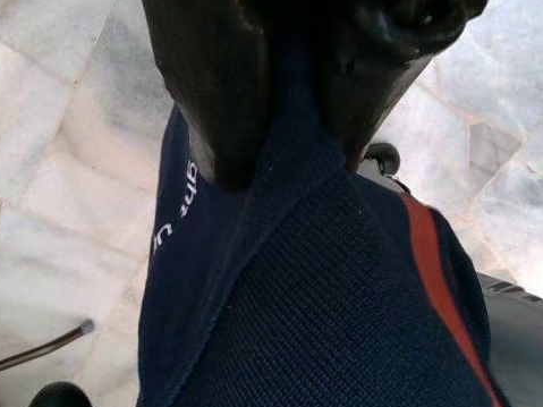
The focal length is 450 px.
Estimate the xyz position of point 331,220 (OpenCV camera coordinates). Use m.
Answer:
(0.009, 0.003, 0.068)

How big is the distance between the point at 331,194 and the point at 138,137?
74.4cm

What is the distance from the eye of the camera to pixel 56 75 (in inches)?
27.58

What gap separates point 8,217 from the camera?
77.9 cm

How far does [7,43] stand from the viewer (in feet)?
2.221

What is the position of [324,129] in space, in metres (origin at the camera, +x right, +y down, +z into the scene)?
(0.008, -0.011, 0.071)

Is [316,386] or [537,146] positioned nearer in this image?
[316,386]

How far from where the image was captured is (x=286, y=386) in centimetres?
6.5

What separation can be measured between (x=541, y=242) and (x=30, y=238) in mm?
925

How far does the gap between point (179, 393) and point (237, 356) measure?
1.5 centimetres

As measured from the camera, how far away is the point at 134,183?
0.792m

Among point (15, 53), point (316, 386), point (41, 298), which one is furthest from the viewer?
point (41, 298)

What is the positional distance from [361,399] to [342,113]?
0.141ft

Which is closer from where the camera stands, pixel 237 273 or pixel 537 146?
pixel 237 273

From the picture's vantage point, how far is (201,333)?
7.6cm

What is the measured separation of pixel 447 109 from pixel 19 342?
930 mm

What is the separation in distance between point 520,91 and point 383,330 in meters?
0.769

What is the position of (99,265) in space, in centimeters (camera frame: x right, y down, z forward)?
(-33.3, 12.1, 84.1)

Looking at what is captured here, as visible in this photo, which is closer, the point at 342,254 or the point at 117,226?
the point at 342,254

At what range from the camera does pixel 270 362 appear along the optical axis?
0.221 feet

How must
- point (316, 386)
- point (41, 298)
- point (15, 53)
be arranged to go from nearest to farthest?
point (316, 386) → point (15, 53) → point (41, 298)

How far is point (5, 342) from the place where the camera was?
891mm

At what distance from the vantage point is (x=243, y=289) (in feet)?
0.234
